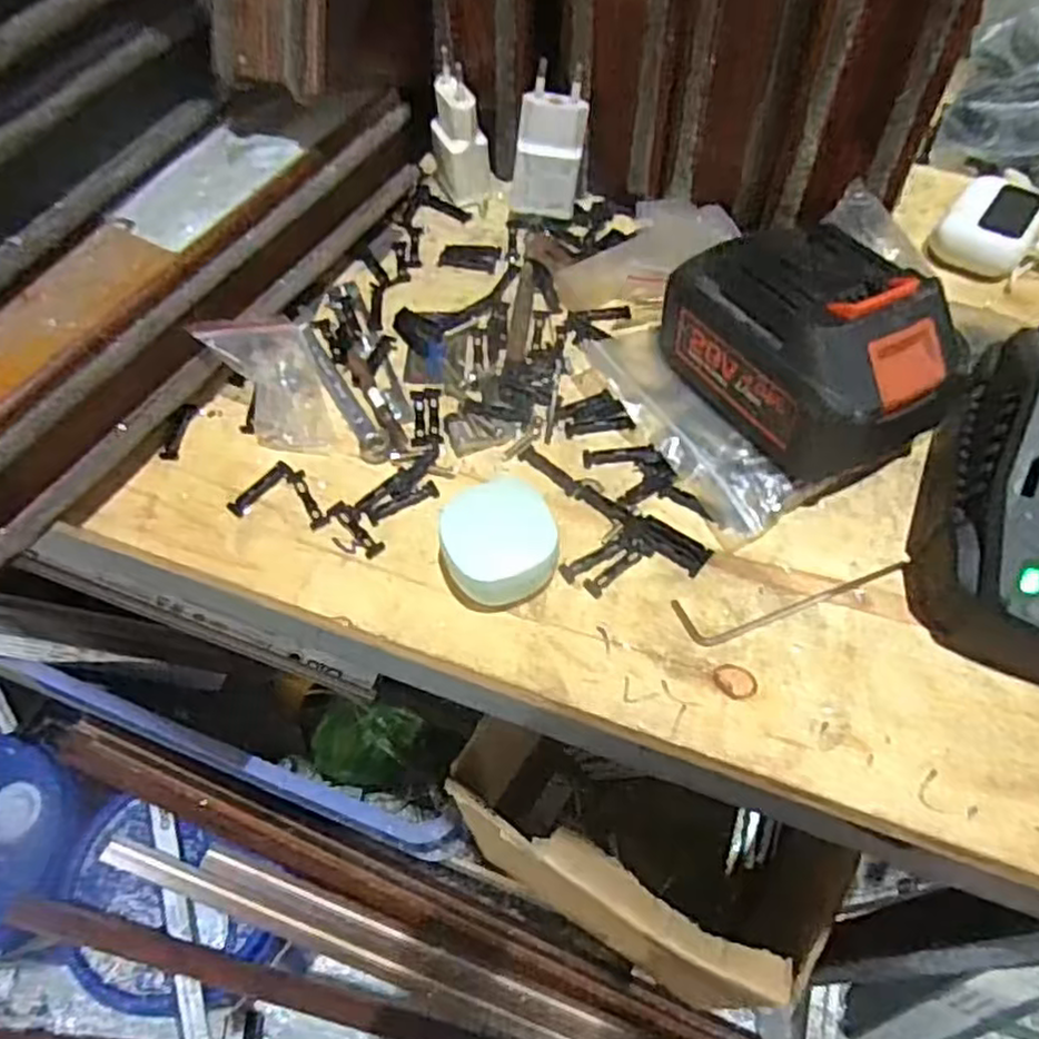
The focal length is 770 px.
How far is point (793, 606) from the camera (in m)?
0.303
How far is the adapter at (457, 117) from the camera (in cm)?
43.3
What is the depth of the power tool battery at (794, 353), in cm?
32.0
